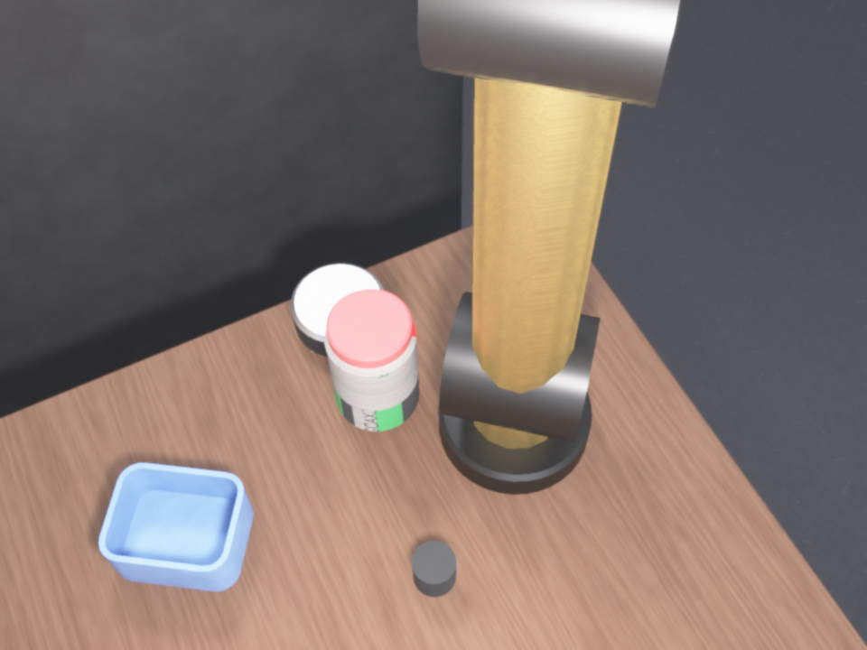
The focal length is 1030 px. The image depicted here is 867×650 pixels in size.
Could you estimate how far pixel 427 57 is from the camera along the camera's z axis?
1.501 ft

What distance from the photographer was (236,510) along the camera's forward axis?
0.80 m

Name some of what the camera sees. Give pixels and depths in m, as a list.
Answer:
- jar (373, 359): 0.786 m

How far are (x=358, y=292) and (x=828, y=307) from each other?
1117mm

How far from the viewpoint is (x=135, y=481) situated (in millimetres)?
833

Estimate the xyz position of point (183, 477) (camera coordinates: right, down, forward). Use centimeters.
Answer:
(-20.0, 12.2, 82.5)

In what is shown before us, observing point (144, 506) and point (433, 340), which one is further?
point (433, 340)

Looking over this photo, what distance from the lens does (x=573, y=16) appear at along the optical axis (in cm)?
42.0

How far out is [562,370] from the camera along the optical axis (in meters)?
0.75

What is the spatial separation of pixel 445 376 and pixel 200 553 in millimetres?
253

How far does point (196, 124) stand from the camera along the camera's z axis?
1.01 m

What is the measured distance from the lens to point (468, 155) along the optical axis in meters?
1.87

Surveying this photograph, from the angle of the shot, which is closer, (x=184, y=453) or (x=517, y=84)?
(x=517, y=84)

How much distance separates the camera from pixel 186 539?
2.738 ft

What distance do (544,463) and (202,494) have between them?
0.28 m

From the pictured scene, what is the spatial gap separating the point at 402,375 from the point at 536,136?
0.35m

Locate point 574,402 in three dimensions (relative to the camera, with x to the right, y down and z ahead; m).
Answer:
(0.103, 0.056, 0.747)

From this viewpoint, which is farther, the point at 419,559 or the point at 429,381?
the point at 429,381
